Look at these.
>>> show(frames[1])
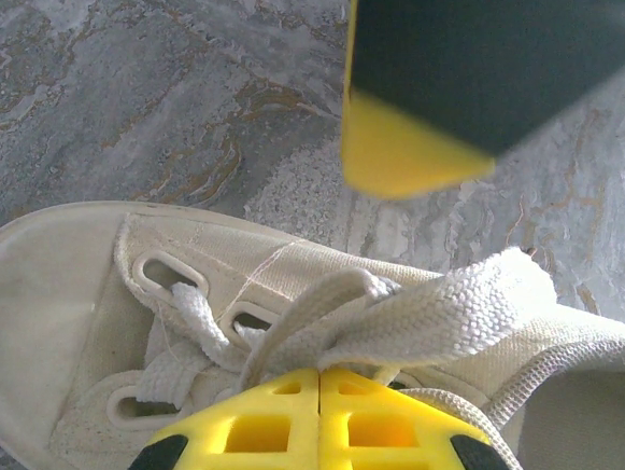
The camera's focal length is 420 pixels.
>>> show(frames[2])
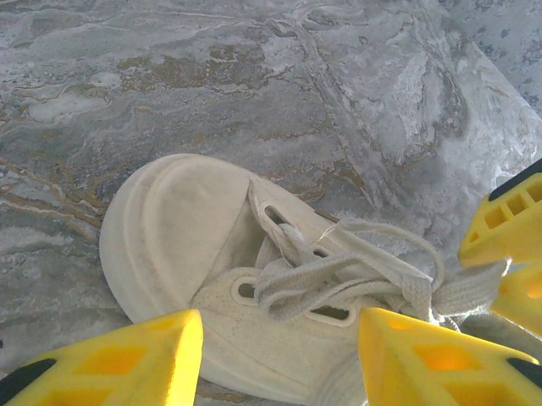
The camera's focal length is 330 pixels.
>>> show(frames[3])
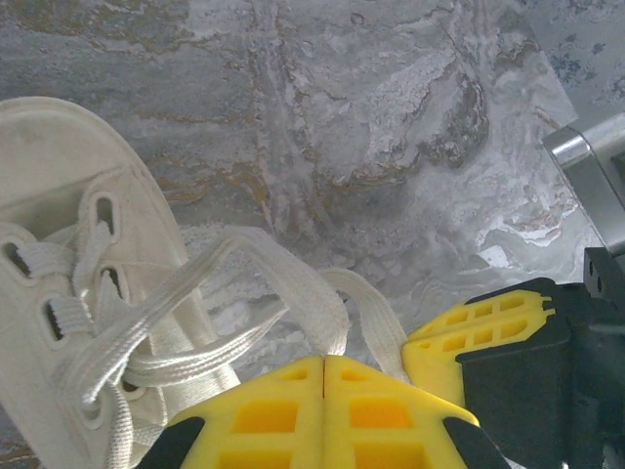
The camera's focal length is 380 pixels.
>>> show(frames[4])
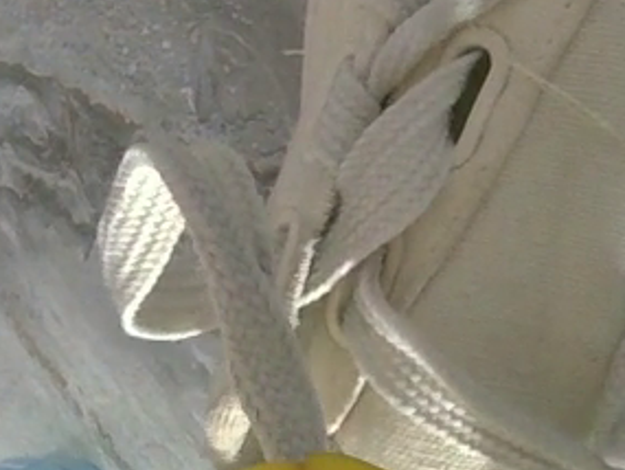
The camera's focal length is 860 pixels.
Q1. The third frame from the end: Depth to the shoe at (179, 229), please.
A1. It's roughly 0.145 meters from the lens.

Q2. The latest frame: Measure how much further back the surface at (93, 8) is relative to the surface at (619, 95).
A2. About 0.182 meters.

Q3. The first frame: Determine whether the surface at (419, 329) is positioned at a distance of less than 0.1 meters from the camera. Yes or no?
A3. Yes

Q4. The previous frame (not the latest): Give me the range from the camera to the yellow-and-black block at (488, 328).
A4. Its depth is about 0.153 meters.

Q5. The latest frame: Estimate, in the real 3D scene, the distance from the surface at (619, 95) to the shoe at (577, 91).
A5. My estimate is 0.006 meters.

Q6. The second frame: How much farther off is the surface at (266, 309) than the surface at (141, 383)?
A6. Roughly 0.084 meters.

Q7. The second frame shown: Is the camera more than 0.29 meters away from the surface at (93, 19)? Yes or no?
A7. No

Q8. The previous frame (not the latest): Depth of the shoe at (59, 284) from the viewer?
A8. About 0.146 meters from the camera.

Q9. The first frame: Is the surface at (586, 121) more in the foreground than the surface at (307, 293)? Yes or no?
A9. No

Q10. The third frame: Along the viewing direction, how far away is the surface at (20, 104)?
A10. The camera is 0.162 meters from the surface at (20, 104).

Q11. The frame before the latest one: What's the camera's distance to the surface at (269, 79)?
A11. Maybe 0.271 meters.

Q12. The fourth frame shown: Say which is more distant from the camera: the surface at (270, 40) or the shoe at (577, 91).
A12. The surface at (270, 40).

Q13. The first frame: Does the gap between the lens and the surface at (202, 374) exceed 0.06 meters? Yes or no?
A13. Yes

